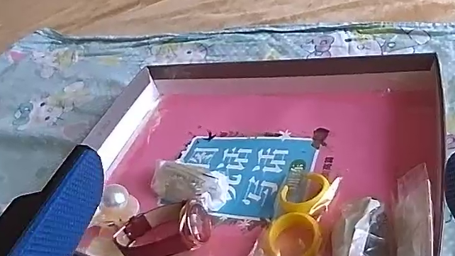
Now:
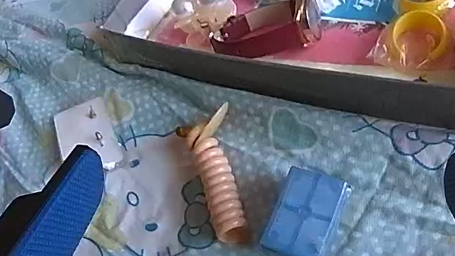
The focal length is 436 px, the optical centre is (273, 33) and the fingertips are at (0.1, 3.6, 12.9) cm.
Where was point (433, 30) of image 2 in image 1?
[306, 231]
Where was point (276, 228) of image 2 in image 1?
out of view
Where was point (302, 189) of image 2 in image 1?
out of view
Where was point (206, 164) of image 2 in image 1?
out of view
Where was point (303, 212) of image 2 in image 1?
out of view
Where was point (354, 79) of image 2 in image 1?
out of view
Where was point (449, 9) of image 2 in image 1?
[324, 207]
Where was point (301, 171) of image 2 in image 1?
out of view
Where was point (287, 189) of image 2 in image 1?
out of view
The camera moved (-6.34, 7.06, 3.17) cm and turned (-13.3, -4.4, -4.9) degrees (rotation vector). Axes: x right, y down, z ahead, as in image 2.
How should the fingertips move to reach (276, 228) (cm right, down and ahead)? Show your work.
Same point in image 1: out of view, so can't triangulate
Depth by eye ≈ 18.7 cm
Right of the camera ≈ 0.2 cm
Down from the camera ≈ 9.0 cm
From the fingertips = (right, down, depth) − fingertips = (0.2, 9.0, 18.7) − (0.1, 3.6, 12.9) = (0.1, 5.4, 5.8) cm
Would the fingertips close on that exact spot? no
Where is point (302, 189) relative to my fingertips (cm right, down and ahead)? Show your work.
Same point in image 1: out of view, so can't triangulate
Depth by eye ≈ 19.6 cm
Right of the camera ≈ 1.4 cm
Down from the camera ≈ 7.4 cm
From the fingertips = (right, down, depth) − fingertips = (1.4, 7.4, 19.6) − (0.1, 3.6, 12.9) = (1.3, 3.8, 6.7) cm
Would the fingertips close on that exact spot? no
